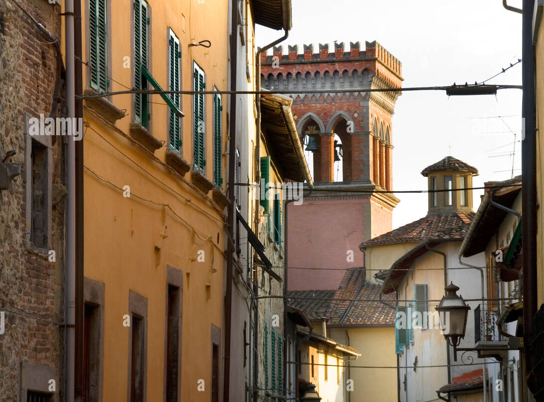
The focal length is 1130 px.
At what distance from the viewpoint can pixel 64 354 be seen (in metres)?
9.46

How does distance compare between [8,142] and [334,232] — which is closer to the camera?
[8,142]

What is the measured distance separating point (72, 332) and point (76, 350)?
243mm

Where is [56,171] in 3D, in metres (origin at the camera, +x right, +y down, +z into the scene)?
(-1.84, -0.25, 9.61)

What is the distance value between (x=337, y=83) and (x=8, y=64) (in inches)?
2235

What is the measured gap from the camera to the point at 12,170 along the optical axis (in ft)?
27.5

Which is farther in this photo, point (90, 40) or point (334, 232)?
point (334, 232)

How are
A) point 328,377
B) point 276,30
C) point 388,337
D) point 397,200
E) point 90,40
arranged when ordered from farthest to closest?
point 397,200
point 388,337
point 328,377
point 276,30
point 90,40

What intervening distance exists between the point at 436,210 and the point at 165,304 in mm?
33835

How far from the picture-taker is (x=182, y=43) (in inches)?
581

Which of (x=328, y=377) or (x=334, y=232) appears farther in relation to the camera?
(x=334, y=232)

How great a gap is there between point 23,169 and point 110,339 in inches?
112

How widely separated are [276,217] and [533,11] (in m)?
18.6

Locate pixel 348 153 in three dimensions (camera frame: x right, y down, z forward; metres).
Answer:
(4.28, -2.69, 63.49)

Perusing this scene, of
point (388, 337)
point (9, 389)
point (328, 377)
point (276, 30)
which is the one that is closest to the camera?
point (9, 389)

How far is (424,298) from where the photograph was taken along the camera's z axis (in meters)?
34.8

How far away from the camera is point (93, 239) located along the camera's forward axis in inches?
412

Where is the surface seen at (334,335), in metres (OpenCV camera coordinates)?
(2.93, 6.36, 53.10)

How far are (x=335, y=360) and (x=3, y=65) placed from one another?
38643 millimetres

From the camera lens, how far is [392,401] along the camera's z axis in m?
52.2

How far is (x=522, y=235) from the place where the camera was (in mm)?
12283

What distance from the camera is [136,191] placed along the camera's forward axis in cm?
1223

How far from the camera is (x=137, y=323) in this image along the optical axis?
12.6 m
